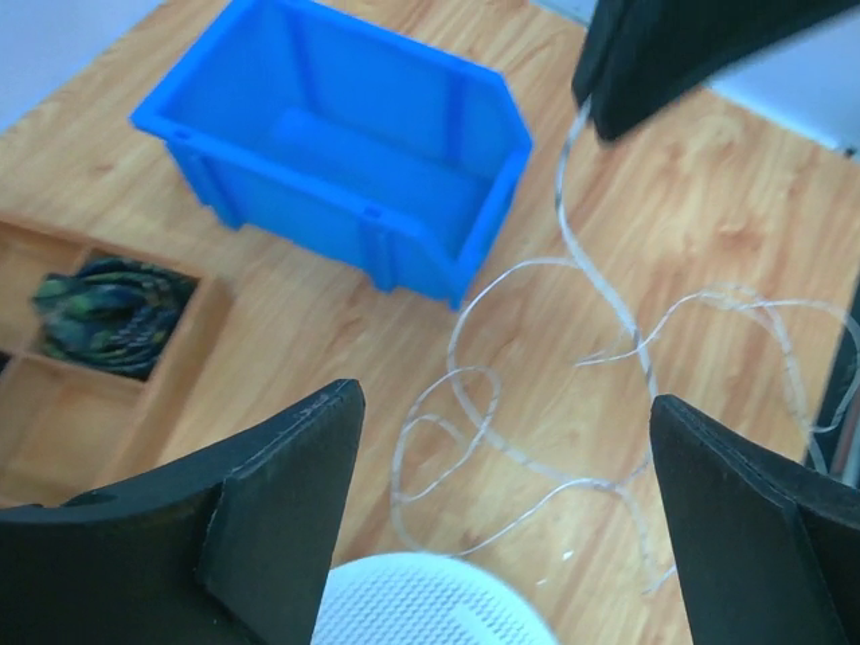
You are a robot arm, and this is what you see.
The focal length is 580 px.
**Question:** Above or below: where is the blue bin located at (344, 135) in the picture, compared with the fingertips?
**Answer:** above

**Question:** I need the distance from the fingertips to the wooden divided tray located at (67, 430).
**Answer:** approx 392 mm

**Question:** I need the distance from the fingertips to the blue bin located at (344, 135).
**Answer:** approx 441 mm

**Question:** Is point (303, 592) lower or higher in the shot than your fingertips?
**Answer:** lower

